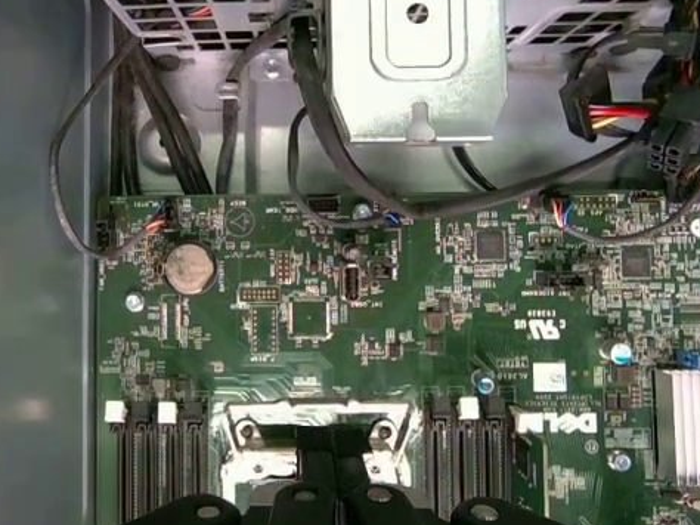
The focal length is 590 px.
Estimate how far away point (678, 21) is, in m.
0.166
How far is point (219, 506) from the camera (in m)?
0.098
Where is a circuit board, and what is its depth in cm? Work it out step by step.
Location: (514, 340)
Edge pixels: (97, 363), (673, 373)
Span in the image = √((673 - 97)² + (373 - 363)²) = 576 px
Real span ≈ 23.0 cm
Depth = focal length × real span / span in the image = 590 × 23.0 / 576 = 23.6 cm
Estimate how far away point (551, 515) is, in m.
0.231
